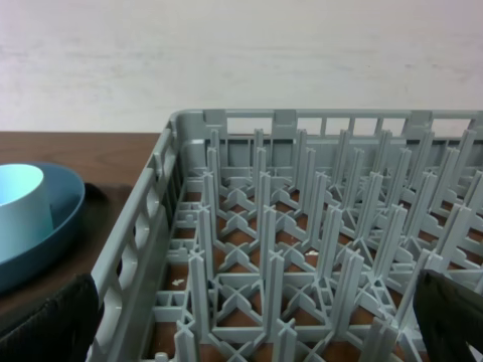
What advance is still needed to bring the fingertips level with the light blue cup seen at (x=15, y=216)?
About 6.4 in.
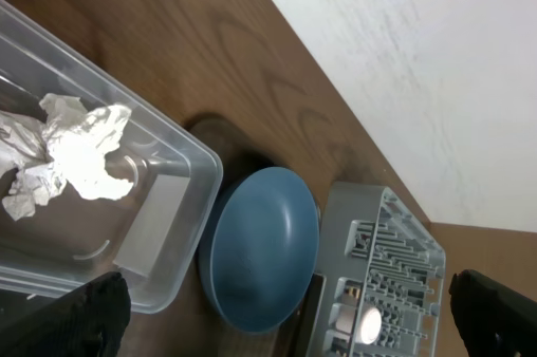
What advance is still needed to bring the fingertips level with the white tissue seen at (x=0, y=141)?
About 5.3 in.
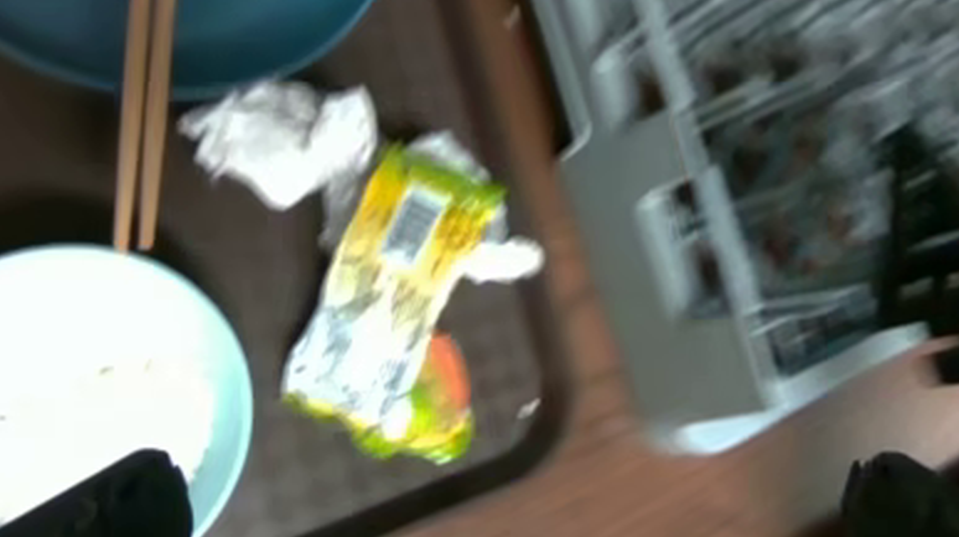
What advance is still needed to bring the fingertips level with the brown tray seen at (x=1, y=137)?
About 8.9 in.
